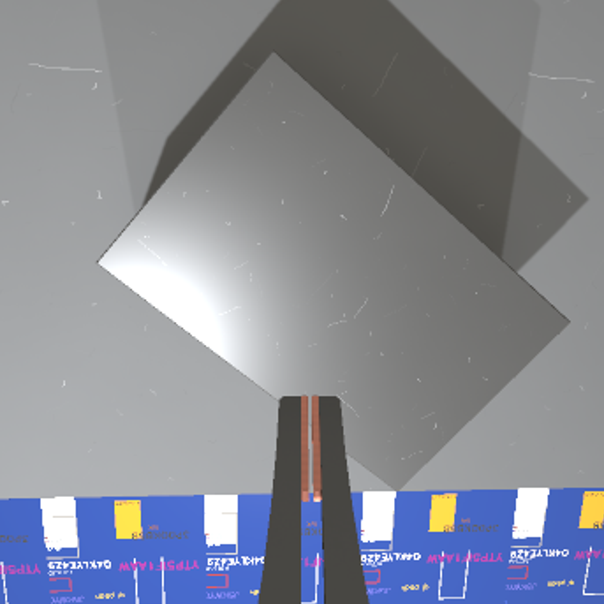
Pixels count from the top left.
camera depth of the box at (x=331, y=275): 28.3 cm
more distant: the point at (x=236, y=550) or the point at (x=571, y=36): The point at (x=236, y=550)
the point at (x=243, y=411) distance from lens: 41.2 cm
